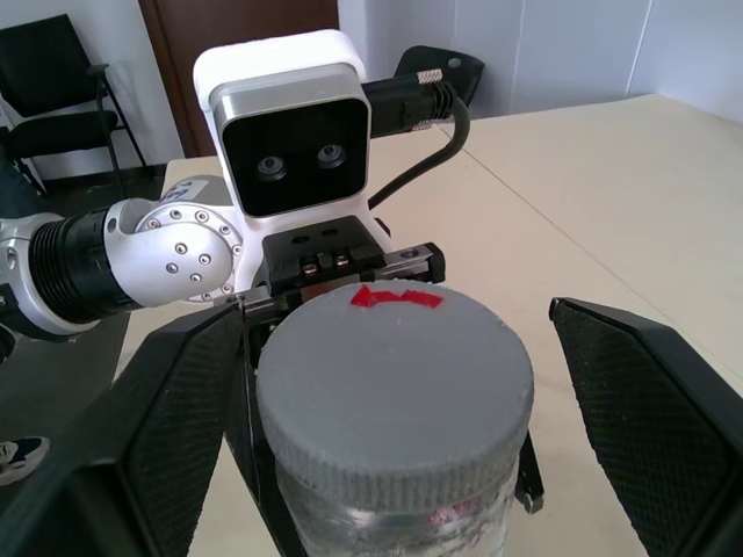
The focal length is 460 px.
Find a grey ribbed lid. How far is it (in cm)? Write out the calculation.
Location: (394, 384)
Endpoints: (259, 396), (532, 396)
Apparent span = 532 - 259 = 273 px
True span ≈ 4.4 cm
Depth = focal length * true span / apparent span = 460 * 4.4 / 273 = 7.4 cm
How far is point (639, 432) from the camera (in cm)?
7.1
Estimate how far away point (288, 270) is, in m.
0.136
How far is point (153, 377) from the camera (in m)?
0.064
